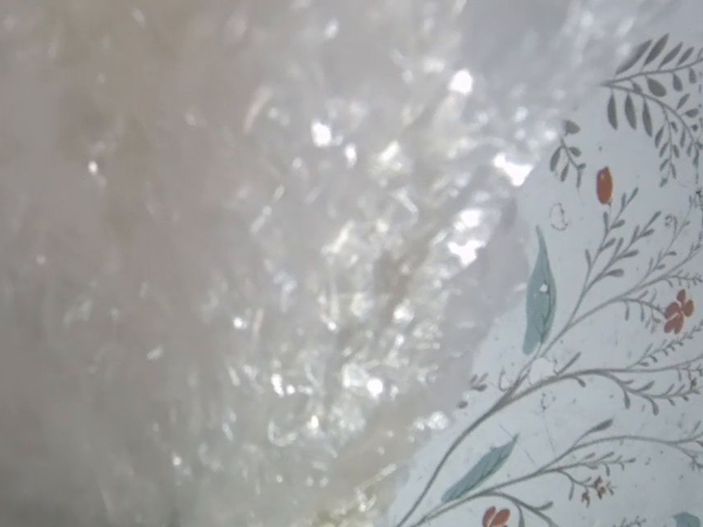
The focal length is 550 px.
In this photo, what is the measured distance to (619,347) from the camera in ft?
0.616

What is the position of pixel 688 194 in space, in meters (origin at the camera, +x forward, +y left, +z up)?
(0.187, -0.088, 0.018)

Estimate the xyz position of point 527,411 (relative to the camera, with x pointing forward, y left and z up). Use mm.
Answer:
(171, -45, -38)

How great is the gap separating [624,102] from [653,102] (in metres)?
0.011

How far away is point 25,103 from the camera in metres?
0.063

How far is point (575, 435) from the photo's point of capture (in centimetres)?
18.8

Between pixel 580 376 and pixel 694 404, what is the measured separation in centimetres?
6.3

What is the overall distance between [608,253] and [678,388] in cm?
6.6

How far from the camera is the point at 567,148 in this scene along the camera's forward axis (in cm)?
15.3

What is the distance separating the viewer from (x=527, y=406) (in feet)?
0.560

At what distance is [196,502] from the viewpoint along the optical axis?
98 mm

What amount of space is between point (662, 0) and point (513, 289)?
0.241 ft

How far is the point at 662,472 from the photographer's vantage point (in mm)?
222

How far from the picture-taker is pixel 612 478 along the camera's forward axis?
8.08 inches

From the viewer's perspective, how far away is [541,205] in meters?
0.152

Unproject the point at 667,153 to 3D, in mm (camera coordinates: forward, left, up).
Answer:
(177, -79, 27)
